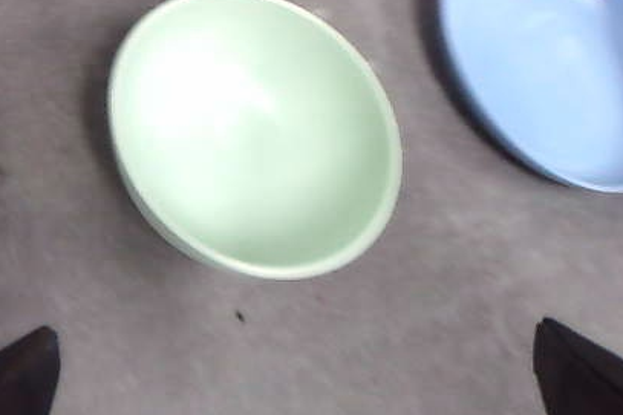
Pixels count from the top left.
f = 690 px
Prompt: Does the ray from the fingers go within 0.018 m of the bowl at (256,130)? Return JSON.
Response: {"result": false}

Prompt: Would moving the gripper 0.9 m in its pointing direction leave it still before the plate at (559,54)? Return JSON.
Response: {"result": false}

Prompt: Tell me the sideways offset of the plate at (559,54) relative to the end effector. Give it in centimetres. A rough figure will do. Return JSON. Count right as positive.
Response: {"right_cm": 18}

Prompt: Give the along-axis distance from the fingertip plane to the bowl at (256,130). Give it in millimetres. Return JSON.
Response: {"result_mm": 236}

